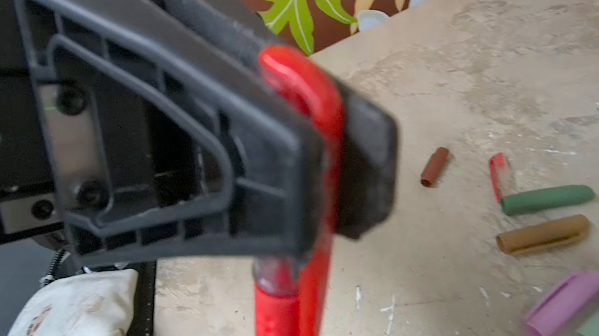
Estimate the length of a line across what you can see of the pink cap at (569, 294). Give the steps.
Real size: about 5.9 cm
Endpoints: (530, 334), (594, 271)
Size in pixels = sqrt((594 - 530)^2 + (334 - 271)^2) = 90 px
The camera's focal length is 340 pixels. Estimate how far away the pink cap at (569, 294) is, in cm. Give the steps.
Depth = focal length * real size / size in pixels = 340 * 5.9 / 90 = 22.3 cm
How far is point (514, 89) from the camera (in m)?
0.362
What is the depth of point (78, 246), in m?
0.090
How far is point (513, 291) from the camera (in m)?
0.238
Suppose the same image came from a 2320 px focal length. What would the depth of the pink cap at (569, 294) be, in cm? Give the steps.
Depth = focal length * real size / size in pixels = 2320 * 5.9 / 90 = 152.1 cm
